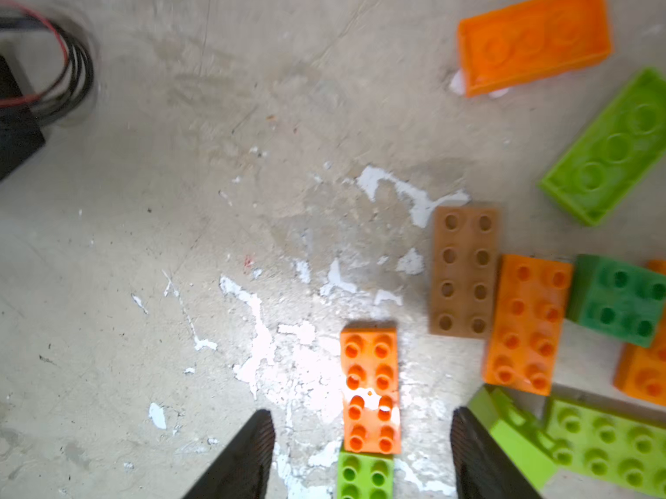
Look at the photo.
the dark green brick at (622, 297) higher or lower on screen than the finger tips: higher
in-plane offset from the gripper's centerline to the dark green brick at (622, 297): right 11.8 centimetres, up 1.3 centimetres
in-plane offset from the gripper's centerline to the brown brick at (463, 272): right 5.2 centimetres, up 1.3 centimetres
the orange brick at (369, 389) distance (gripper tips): 7.1 centimetres
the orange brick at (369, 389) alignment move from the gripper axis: right 0.4 centimetres, down 4.6 centimetres
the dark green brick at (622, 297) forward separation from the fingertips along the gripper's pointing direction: 5.0 centimetres
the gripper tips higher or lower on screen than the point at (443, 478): higher
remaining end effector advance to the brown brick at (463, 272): 7.0 centimetres
